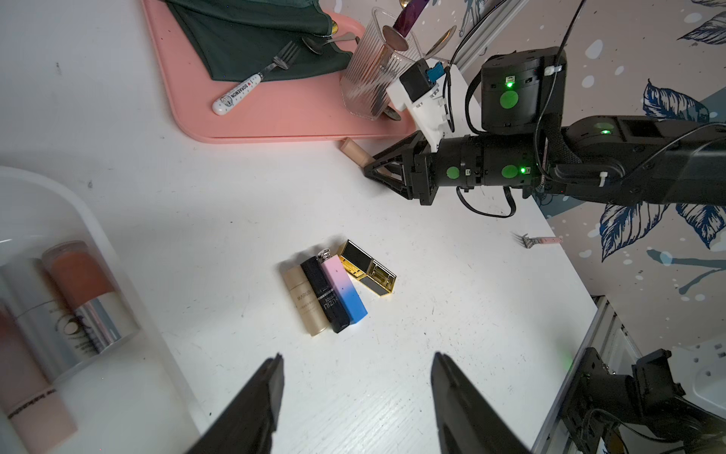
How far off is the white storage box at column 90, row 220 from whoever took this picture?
15.2 cm.
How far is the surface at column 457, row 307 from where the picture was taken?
37.4 cm.
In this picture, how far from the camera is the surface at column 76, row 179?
21.0 cm.
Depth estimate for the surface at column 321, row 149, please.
35.9 cm.
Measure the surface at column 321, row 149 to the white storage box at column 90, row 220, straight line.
25.2 cm.
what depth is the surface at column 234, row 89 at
30.4 cm.
